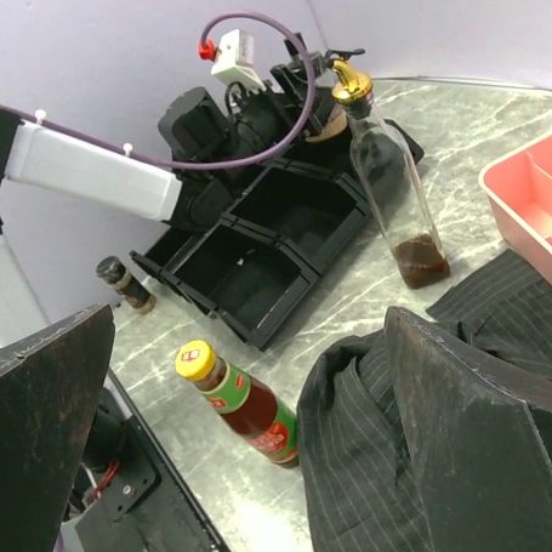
Q1. In the direction the gripper is pointing, how far off is the gold cap seen at [354, 85]?
[a] 0.61 m [b] 0.29 m
A1. b

Q2. Operator check: the gold cap seen at [354, 85] left or right of TCP?
[a] left [b] right
A2. b

Q3. Along the approach direction, how far is the yellow cap seen at [195, 360] past the fingertips?
[a] 0.10 m [b] 0.05 m
A3. a

Q4. distance camera the dark striped cloth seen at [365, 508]
[a] 0.18 m [b] 0.39 m
A4. b

